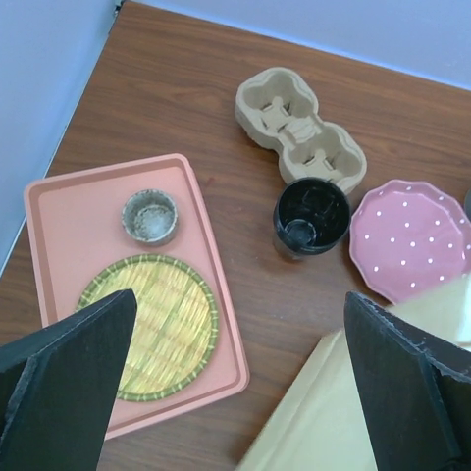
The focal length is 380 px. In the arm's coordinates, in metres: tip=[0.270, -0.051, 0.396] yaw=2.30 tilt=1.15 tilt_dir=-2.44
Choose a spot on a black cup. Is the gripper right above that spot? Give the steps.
Black cup: pixel (313, 211)
Going straight down, the gripper lands at: (227, 343)
Error right in the image ≈ 0.109 m
Error up in the image ≈ 0.168 m
Image right, in the arm's axes = (cos(yaw), sin(yaw)) = (cos(2.30), sin(2.30)) = (-0.666, 0.746)
Image up, in the arm's axes = (-sin(yaw), cos(yaw)) = (-0.746, -0.666)
Move = error right × image right + error up × image up = 0.109 × (-0.666, 0.746) + 0.168 × (-0.746, -0.666) = (-0.198, -0.031) m
Target = tip + move = (0.270, -0.051) + (-0.198, -0.031) = (0.072, -0.082) m
Distance to move = √((-0.198)² + (-0.031)²) = 0.200 m
Lined up (within 0.02 m)? 0.200 ≥ 0.02, so no
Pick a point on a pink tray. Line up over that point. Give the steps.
Pink tray: pixel (78, 235)
Going straight down, the gripper lands at: (227, 343)
Error right in the image ≈ -0.207 m
Error up in the image ≈ 0.141 m
Image right, in the arm's axes = (cos(yaw), sin(yaw)) = (cos(2.30), sin(2.30)) = (-0.666, 0.746)
Image up, in the arm's axes = (-sin(yaw), cos(yaw)) = (-0.746, -0.666)
Move = error right × image right + error up × image up = -0.207 × (-0.666, 0.746) + 0.141 × (-0.746, -0.666) = (0.033, -0.248) m
Target = tip + move = (0.270, -0.051) + (0.033, -0.248) = (0.303, -0.299) m
Distance to move = √(0.033² + (-0.248)²) = 0.250 m
Lined up before the move (within 0.02 m)? 0.250 ≥ 0.02, so no
